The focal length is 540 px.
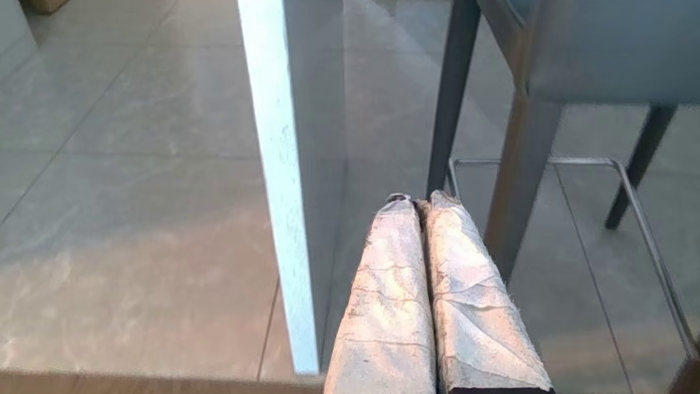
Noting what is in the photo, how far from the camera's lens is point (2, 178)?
1.246 m

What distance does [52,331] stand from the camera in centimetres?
91.8

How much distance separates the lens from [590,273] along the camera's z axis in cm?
101.7

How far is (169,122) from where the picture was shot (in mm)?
1423

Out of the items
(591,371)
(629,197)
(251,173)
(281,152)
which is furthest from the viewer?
(251,173)

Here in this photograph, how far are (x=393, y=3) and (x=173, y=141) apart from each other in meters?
1.042

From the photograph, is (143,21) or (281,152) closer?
(281,152)

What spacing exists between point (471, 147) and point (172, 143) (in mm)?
729

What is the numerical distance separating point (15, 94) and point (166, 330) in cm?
98.8

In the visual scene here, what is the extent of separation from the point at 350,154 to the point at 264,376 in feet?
2.037

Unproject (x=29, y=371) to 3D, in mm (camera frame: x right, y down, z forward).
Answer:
(-509, 277, 858)

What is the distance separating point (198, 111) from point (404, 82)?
0.570 meters

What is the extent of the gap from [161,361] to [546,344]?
2.104 feet

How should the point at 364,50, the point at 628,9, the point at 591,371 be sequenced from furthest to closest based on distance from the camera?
the point at 364,50
the point at 591,371
the point at 628,9

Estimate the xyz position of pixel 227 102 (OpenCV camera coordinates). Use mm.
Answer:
(-328, -251, 1501)

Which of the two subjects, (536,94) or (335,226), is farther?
(335,226)

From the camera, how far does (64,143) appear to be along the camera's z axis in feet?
4.443

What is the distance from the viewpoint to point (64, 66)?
1.661 metres

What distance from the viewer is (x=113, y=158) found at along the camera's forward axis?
130.6 centimetres

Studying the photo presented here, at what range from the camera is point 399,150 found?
4.339 ft

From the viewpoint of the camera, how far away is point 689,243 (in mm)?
1074

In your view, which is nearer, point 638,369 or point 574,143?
point 638,369

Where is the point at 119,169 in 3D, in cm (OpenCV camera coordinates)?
(-52.5, -6.2, 127.1)
